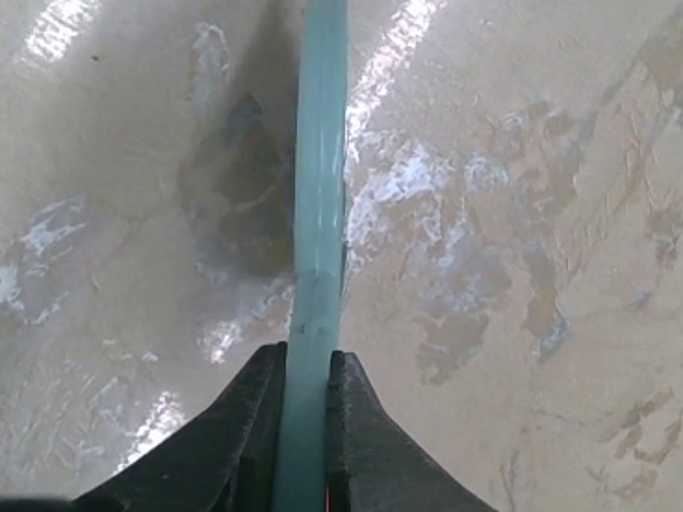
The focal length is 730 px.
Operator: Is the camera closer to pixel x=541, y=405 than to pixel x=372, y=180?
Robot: Nope.
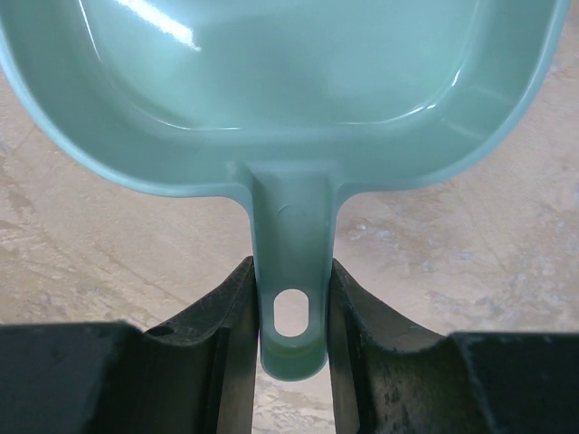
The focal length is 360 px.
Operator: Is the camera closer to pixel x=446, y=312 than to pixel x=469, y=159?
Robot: Nope.
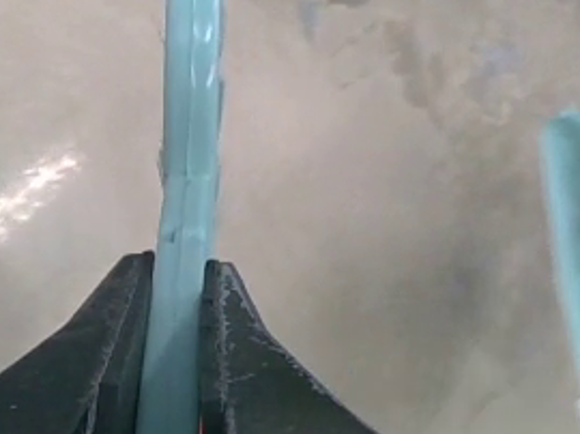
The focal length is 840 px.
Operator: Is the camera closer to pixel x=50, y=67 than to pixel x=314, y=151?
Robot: Yep.
